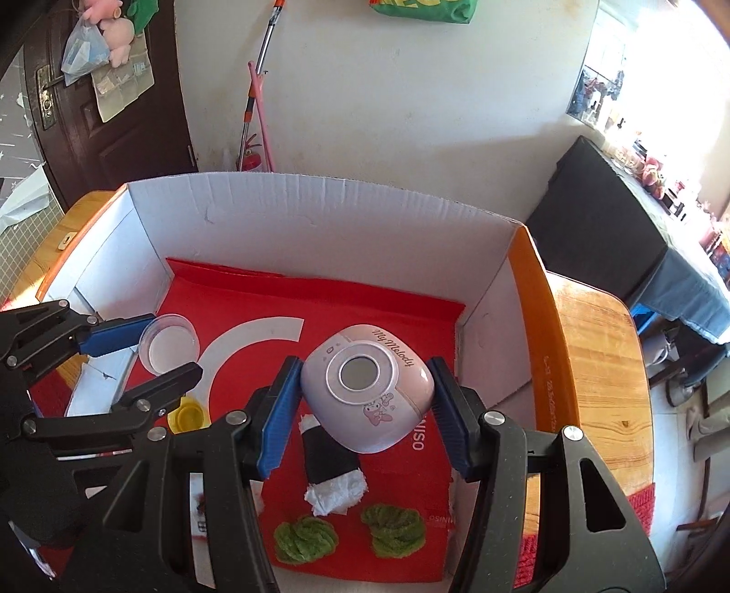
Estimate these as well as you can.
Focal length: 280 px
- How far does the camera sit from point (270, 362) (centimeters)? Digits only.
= 18.1
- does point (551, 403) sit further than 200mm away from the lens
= No
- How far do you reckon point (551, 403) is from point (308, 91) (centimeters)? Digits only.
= 120.7
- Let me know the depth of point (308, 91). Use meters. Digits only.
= 0.896
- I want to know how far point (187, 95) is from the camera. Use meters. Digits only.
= 0.955
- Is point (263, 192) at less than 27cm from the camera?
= Yes
